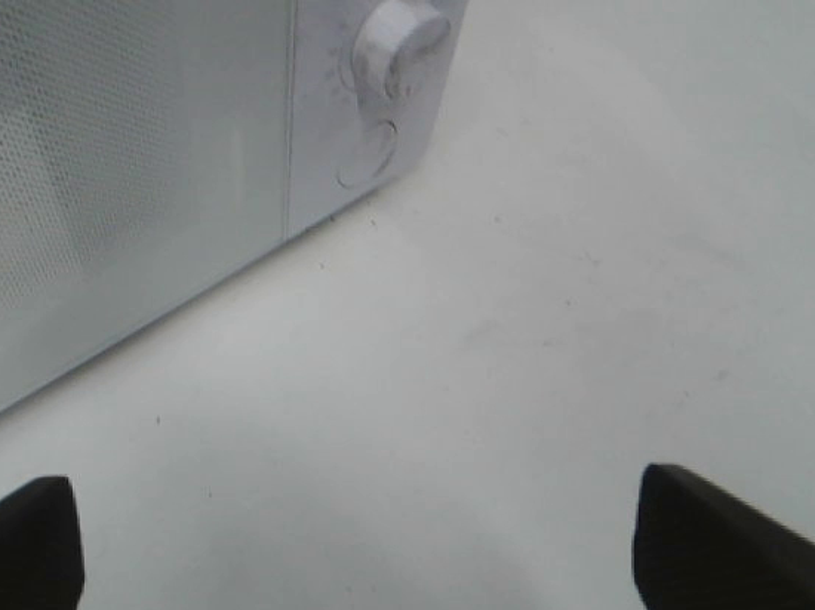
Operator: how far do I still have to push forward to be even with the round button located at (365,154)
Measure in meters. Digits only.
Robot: 0.243
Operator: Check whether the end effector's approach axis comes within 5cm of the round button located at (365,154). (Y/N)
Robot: Y
